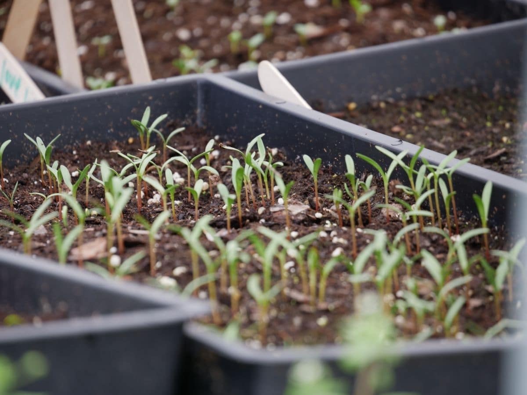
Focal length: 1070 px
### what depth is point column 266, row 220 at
460 mm

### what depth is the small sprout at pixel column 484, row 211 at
410 mm

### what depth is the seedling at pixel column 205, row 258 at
382 mm

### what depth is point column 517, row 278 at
412 mm

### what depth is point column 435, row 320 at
386 mm

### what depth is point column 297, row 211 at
463 mm

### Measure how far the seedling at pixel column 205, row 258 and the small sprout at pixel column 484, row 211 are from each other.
110 mm

